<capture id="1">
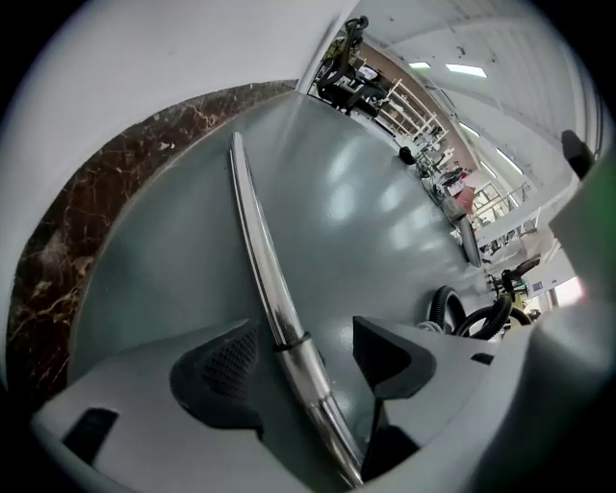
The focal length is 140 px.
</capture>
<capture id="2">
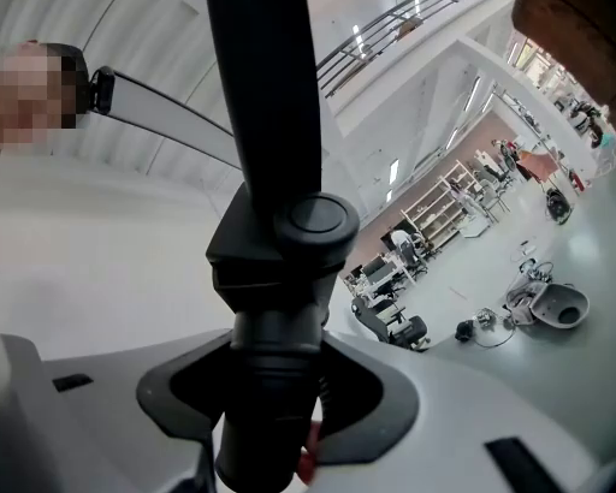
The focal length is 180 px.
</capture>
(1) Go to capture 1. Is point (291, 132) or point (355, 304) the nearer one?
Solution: The nearer one is point (355, 304).
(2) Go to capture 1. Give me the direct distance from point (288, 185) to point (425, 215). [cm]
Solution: Roughly 68.0 cm in a straight line.
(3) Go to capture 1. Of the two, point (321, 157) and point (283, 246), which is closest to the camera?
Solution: Point (283, 246) is nearer.
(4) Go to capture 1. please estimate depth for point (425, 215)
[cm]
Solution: 58.2 cm, roughly.
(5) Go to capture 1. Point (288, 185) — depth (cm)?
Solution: Roughly 27.0 cm.
